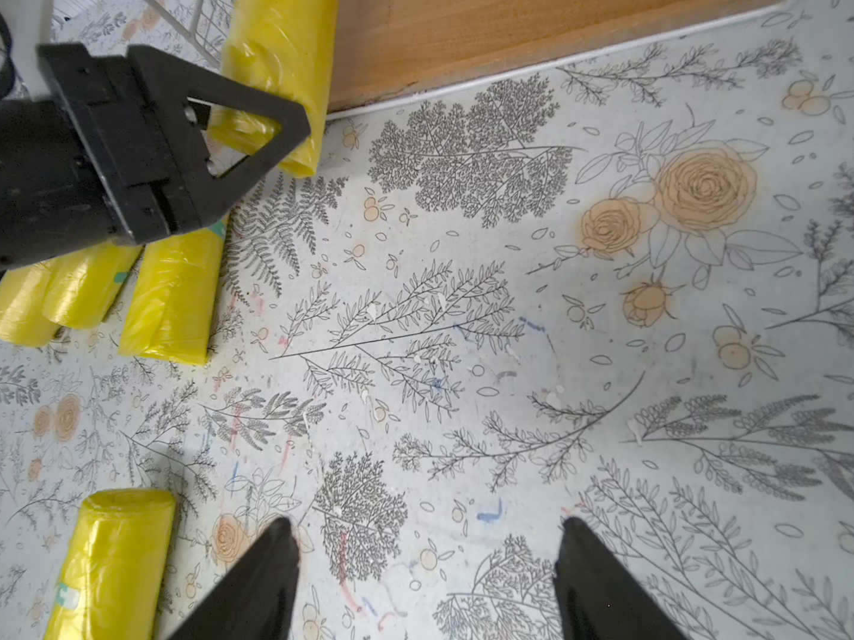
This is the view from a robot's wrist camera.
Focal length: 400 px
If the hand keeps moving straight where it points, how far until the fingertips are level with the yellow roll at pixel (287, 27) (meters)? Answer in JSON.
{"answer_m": 0.198}
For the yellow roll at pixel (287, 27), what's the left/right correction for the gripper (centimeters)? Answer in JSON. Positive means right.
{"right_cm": -7.8}
